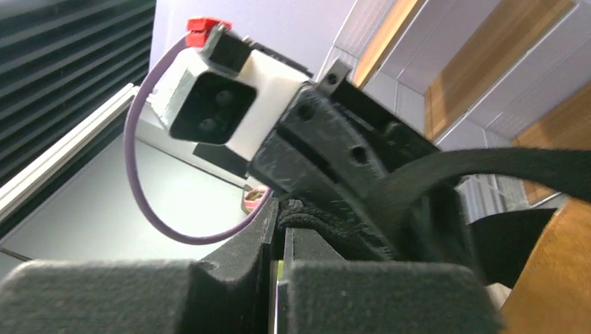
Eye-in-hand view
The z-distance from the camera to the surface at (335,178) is 15.4 centimeters.
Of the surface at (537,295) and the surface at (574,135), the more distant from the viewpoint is the surface at (574,135).
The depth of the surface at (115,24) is 277.1 centimeters.
